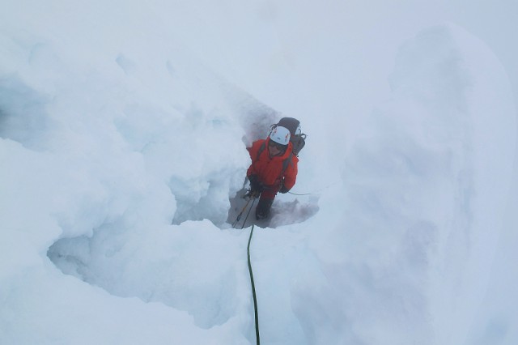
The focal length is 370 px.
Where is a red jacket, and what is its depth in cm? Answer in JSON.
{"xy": [273, 165], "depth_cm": 410.2}
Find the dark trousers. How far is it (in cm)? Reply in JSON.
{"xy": [265, 202], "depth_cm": 444.3}
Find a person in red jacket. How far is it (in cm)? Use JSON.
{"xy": [271, 168], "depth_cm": 412.1}
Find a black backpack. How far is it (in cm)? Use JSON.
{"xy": [293, 132], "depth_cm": 450.1}
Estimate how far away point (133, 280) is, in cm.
239.3
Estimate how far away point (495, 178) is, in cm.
202.5
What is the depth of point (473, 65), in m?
2.062
